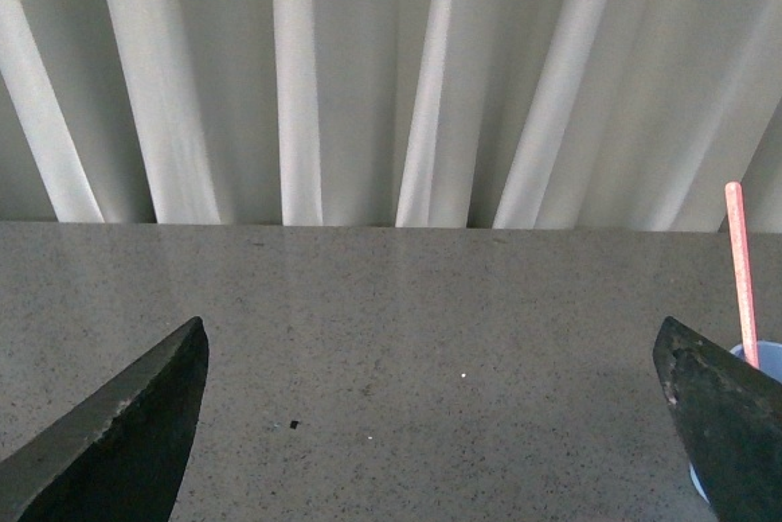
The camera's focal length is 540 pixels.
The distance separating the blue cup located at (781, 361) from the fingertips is 32.7cm.
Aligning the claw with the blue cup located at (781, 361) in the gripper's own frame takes 23.6cm right and 16.2cm down.
